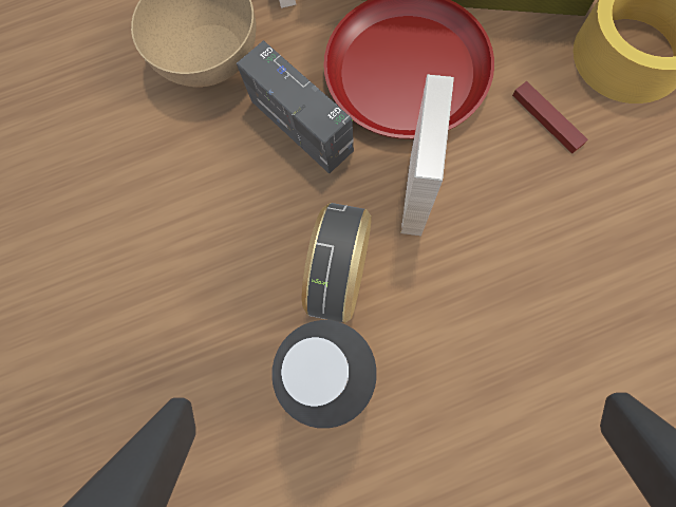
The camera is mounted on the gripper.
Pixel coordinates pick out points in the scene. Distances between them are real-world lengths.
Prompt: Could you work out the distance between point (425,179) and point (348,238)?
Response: 64 mm

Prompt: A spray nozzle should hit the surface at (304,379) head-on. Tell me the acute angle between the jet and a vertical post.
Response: 0 degrees

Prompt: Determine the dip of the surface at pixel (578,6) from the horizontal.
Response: 90 degrees

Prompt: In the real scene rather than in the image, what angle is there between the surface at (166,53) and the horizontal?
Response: 44 degrees

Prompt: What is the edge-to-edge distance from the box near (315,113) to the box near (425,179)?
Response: 50 mm

